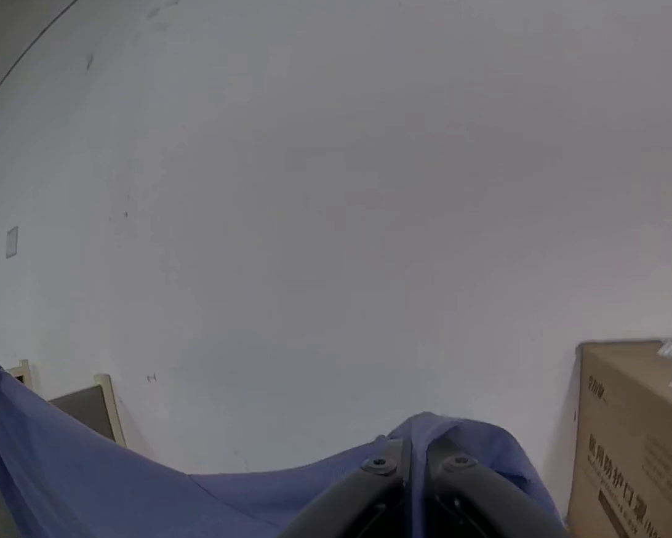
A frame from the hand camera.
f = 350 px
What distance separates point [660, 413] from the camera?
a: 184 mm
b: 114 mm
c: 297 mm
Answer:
c
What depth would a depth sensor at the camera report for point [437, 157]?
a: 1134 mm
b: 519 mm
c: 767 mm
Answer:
c
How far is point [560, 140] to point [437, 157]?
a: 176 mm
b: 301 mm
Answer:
b
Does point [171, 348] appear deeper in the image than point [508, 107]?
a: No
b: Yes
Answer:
b
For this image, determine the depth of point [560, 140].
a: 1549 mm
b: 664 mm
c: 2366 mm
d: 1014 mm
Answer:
b
